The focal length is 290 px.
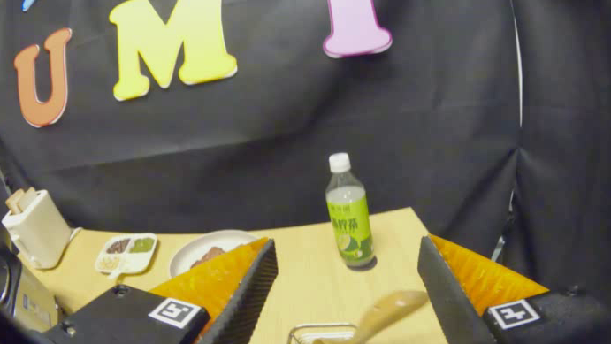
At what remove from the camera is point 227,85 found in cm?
63.2

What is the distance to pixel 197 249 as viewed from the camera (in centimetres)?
54.6

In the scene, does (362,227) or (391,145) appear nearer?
(362,227)

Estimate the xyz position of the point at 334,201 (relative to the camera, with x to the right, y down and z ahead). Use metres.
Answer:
(0.043, 0.050, 0.421)

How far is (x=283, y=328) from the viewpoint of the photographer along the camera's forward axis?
14.13 inches

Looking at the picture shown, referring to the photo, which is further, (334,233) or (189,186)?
(189,186)

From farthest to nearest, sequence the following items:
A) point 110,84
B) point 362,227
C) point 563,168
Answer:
point 110,84, point 563,168, point 362,227

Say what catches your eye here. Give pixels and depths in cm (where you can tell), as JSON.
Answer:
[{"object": "wooden spoon", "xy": [381, 317]}, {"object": "small divided dish", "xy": [126, 252], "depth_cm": 54.3}, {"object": "white box", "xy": [36, 225]}, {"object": "green drink bottle", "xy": [351, 221], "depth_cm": 42.1}]

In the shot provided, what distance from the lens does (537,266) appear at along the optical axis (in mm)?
620

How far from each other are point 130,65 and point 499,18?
1.008 metres

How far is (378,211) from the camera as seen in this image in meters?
0.751

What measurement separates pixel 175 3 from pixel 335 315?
83.2 centimetres

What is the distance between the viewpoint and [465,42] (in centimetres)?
56.6

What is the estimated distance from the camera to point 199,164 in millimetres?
693

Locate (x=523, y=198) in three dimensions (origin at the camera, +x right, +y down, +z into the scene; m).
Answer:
(0.635, 0.117, 0.662)

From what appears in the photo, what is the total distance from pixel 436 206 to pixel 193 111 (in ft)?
2.334

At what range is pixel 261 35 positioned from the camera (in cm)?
59.3

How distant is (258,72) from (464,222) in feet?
2.493
